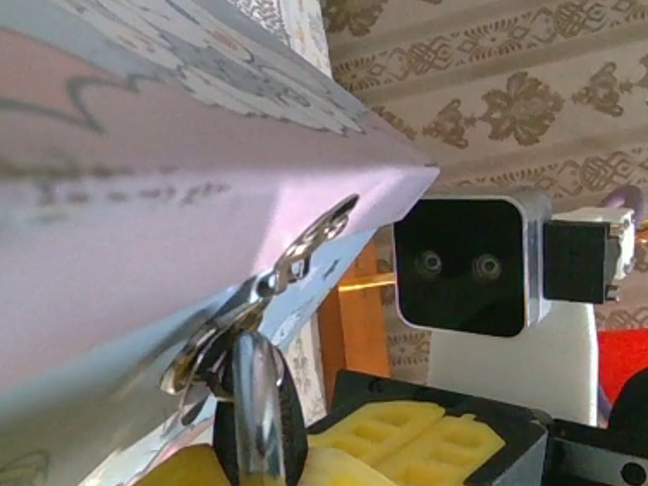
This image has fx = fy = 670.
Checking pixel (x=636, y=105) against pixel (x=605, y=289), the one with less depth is pixel (x=605, y=289).
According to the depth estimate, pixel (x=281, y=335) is 5.5 inches from the camera.
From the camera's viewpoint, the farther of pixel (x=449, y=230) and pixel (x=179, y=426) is pixel (x=449, y=230).
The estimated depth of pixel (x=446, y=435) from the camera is 6.7 inches.
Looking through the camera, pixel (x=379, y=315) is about 22.6 inches away.
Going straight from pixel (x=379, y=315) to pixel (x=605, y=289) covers 15.2 inches.
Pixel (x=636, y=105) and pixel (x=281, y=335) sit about 22.5 inches from each other.
